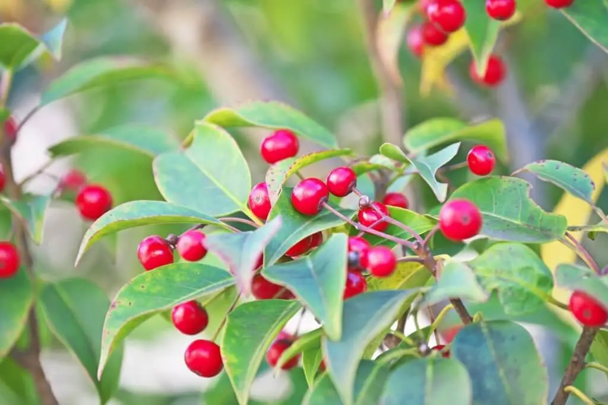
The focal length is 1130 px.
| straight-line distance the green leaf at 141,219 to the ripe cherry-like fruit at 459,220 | 3.1 inches |
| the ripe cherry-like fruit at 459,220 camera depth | 9.8 inches |
